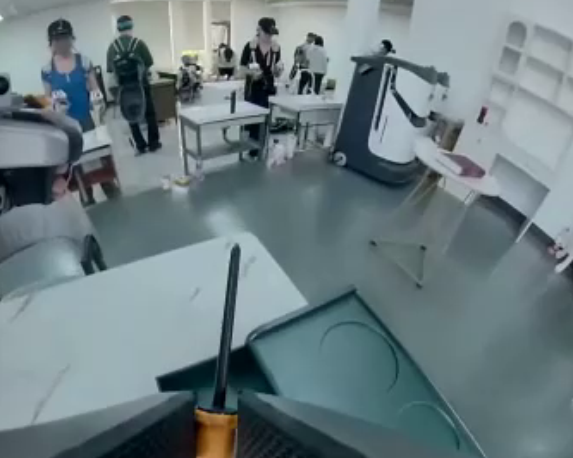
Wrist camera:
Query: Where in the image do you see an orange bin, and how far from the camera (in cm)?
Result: not in this picture
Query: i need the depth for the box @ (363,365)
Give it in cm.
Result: roughly 22.1 cm
